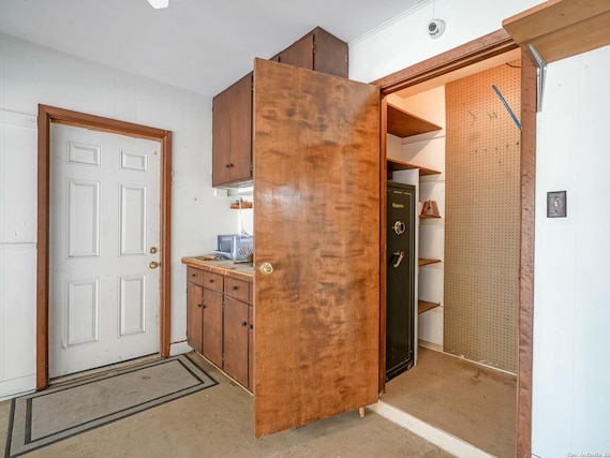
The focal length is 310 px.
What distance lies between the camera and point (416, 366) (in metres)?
2.58

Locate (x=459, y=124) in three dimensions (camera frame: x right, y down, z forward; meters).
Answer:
(1.39, -0.93, 2.73)

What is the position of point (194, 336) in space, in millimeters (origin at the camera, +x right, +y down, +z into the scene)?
(-1019, 995, 2902)

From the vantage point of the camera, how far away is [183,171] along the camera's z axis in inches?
120

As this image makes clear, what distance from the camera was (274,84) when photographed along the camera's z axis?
1.70 meters

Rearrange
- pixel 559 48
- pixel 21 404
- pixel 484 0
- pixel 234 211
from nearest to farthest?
pixel 559 48, pixel 484 0, pixel 21 404, pixel 234 211

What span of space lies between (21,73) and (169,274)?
184 cm

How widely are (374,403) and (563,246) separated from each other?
4.79ft

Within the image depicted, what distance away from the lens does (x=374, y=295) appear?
1.98 metres

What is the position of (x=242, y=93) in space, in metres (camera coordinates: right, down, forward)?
(-0.54, -1.18, 2.72)

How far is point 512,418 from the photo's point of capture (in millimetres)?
1846

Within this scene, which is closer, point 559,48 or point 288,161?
point 559,48

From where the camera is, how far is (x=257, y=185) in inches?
65.7

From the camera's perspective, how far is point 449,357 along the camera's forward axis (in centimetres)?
274

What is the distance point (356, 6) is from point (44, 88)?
2.33 m

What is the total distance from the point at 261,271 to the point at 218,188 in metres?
1.83

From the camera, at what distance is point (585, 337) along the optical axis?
1228 mm

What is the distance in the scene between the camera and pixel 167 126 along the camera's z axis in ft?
9.64

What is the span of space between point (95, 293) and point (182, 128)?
166cm

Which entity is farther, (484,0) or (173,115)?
(173,115)

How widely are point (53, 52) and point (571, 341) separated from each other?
3700 millimetres

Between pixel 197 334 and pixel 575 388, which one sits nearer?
pixel 575 388

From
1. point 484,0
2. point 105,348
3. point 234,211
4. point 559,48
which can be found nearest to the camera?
point 559,48
